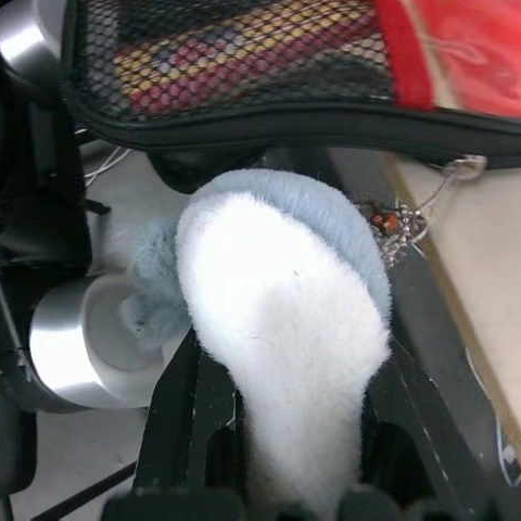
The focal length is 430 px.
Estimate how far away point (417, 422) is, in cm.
6.0
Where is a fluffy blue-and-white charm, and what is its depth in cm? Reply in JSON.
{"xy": [275, 326], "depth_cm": 6.4}
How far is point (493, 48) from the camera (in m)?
0.168
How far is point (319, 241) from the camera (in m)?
0.067
